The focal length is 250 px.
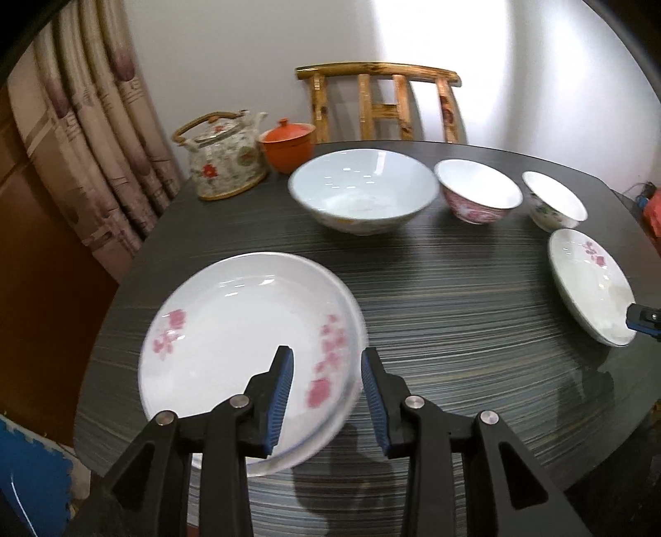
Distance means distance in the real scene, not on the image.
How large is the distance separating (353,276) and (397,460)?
163 mm

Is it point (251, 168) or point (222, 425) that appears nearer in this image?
point (222, 425)

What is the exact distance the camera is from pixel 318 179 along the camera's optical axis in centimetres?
27.4

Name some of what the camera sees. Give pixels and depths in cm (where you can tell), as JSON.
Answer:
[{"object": "curtain", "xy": [83, 144]}, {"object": "wooden chair", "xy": [387, 112], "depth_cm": 49.3}, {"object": "smaller flowered plate", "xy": [590, 284]}, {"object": "orange lidded pot", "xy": [286, 144], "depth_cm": 32.3}, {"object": "floral teapot", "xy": [225, 165], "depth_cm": 32.1}, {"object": "large white bowl", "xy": [364, 186], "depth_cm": 29.1}]

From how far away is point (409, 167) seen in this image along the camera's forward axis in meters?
0.257

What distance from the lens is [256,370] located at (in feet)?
0.576

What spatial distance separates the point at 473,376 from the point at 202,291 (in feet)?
0.777

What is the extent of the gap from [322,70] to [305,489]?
2.351ft

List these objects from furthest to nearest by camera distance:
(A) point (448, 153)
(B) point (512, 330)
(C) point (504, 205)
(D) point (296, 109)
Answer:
(D) point (296, 109) > (A) point (448, 153) > (C) point (504, 205) > (B) point (512, 330)

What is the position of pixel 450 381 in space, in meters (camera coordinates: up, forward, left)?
(-0.072, 0.163, -0.093)

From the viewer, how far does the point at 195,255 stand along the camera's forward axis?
282mm

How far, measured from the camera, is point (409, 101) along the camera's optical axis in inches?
20.17

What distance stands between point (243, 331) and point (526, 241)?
33.7cm

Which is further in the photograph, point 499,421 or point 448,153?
point 448,153

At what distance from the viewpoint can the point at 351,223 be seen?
0.205 meters

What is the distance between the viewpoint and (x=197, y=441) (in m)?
0.061

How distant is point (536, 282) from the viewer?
0.205 metres

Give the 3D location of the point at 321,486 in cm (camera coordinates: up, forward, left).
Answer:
(-13.2, 12.8, 0.3)
